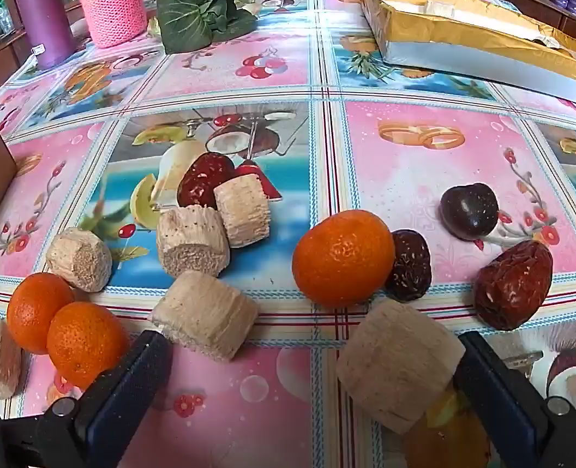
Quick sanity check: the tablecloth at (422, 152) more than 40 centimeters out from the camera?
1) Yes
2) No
2
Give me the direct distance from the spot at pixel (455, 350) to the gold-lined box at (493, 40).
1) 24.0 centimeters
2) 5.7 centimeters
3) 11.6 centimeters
1
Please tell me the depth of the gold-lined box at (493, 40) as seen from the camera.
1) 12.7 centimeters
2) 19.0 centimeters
2
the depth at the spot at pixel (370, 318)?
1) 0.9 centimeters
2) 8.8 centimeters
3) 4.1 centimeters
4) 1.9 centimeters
2
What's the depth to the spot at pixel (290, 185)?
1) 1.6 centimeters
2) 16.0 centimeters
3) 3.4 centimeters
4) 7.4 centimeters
2
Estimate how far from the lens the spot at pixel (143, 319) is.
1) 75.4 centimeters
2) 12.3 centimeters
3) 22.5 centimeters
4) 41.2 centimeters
2
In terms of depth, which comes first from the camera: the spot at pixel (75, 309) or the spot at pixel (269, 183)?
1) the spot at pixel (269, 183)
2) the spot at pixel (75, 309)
2
